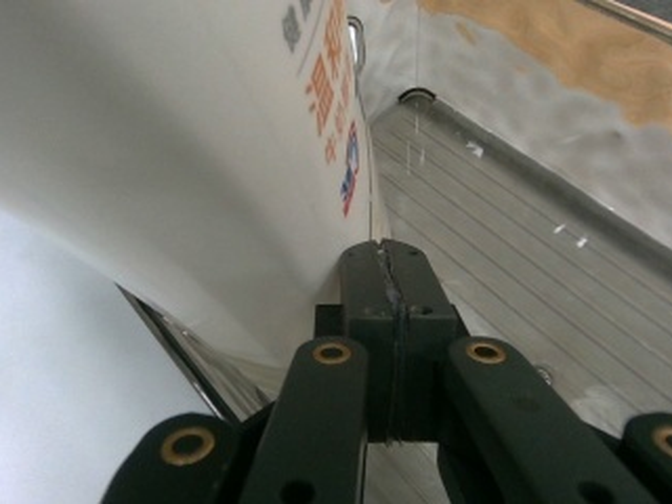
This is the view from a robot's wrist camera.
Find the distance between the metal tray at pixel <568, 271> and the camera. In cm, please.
In this image, the depth of the metal tray at pixel <568, 271> is roughly 17.5 centimetres.
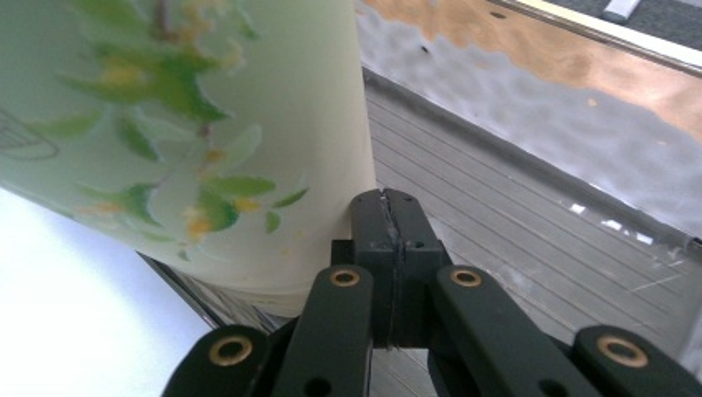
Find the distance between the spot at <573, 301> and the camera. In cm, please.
In this image, the depth of the spot at <573, 301> is roughly 15.7 centimetres.
